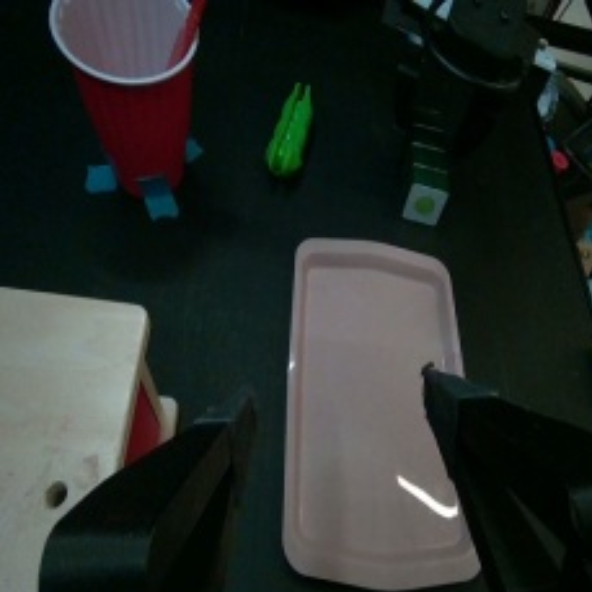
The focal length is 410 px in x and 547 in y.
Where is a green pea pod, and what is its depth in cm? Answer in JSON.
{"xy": [285, 151], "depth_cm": 38.8}
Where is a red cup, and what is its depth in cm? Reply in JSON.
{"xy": [138, 104], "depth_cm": 29.2}
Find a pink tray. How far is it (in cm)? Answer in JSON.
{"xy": [370, 502], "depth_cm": 30.5}
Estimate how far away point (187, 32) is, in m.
0.304
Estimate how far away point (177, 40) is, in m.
0.326
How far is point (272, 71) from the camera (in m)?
0.471
